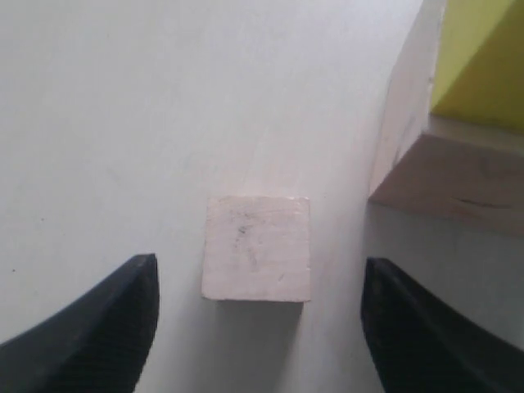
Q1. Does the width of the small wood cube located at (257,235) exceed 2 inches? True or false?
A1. False.

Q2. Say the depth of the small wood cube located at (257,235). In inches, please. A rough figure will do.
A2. It's roughly 6 inches from the lens.

